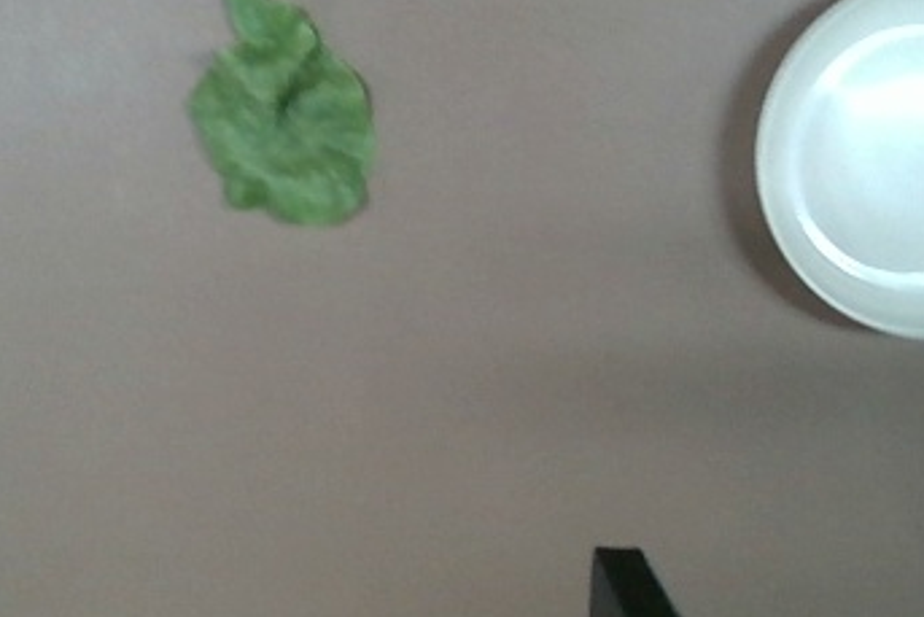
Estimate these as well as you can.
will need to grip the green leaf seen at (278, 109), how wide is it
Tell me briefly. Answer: About 3.8 in.
